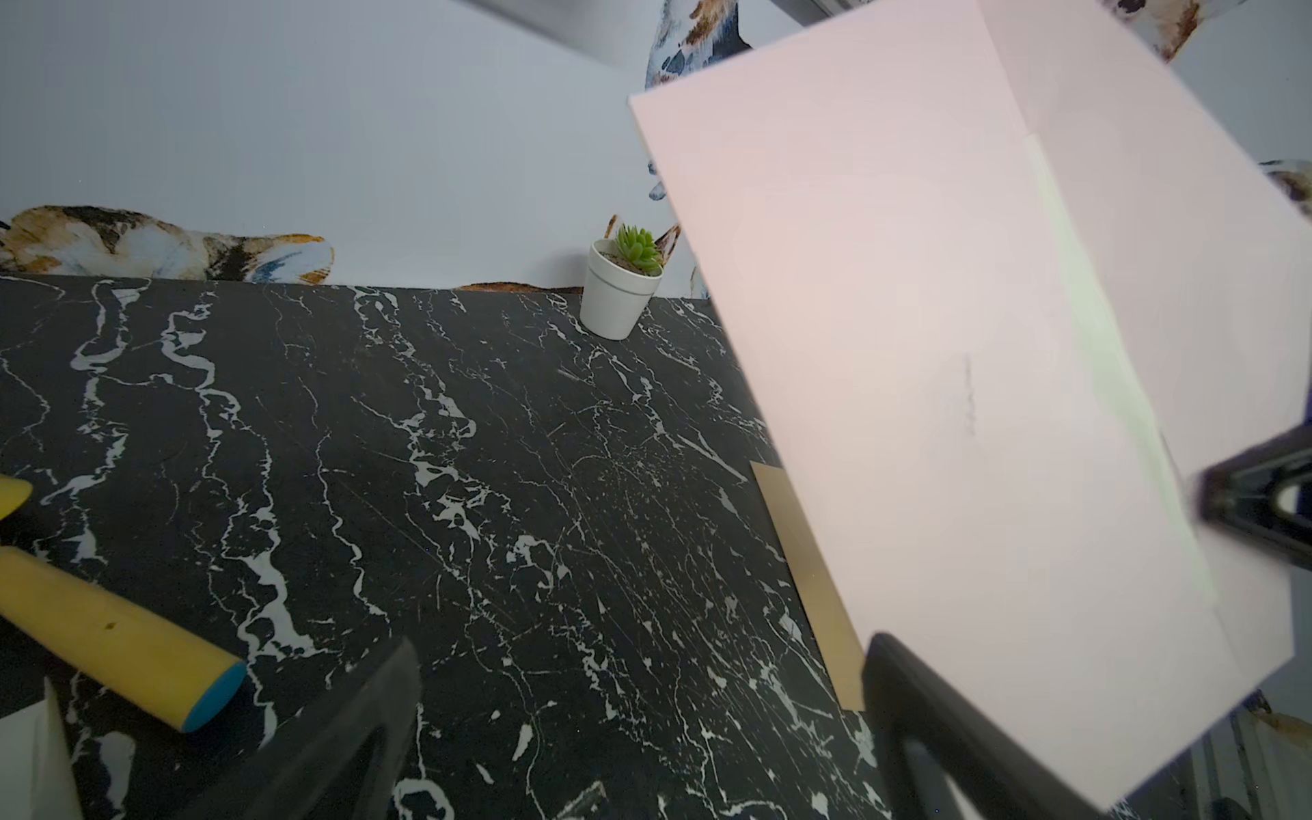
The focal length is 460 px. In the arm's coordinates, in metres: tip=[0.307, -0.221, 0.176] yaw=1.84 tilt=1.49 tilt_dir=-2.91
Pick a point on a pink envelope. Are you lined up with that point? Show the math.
Pink envelope: at (922, 320)
Spot straight below the gripper: below the picture
Offset right in the picture ≈ 0.051 m
Offset up in the picture ≈ 0.058 m
Picture right, in the arm's axes = (cos(yaw), sin(yaw)) = (cos(1.84), sin(1.84)) = (-0.266, 0.964)
Picture up, in the arm's axes = (-sin(yaw), cos(yaw)) = (-0.964, -0.266)
Move = offset right · picture right + offset up · picture up = 0.051 · (-0.266, 0.964) + 0.058 · (-0.964, -0.266) = (-0.069, 0.034) m
New position = tip + move = (0.307, -0.221) + (-0.069, 0.034) = (0.238, -0.187) m
Distance to move = √((-0.069)² + 0.034²) = 0.077 m
Lined up (within 0.02 m)? 0.077 ≥ 0.02, so no
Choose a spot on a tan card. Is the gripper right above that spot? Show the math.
Tan card: at (801, 568)
Spot straight below the gripper: below the picture
Offset right in the picture ≈ 0.204 m
Offset up in the picture ≈ 0.198 m
Picture right, in the arm's axes = (cos(yaw), sin(yaw)) = (cos(1.84), sin(1.84)) = (-0.266, 0.964)
Picture up, in the arm's axes = (-sin(yaw), cos(yaw)) = (-0.964, -0.266)
Move = offset right · picture right + offset up · picture up = 0.204 · (-0.266, 0.964) + 0.198 · (-0.964, -0.266) = (-0.245, 0.144) m
New position = tip + move = (0.307, -0.221) + (-0.245, 0.144) = (0.062, -0.077) m
Distance to move = √((-0.245)² + 0.144²) = 0.284 m
Lined up (within 0.02 m)? 0.284 ≥ 0.02, so no
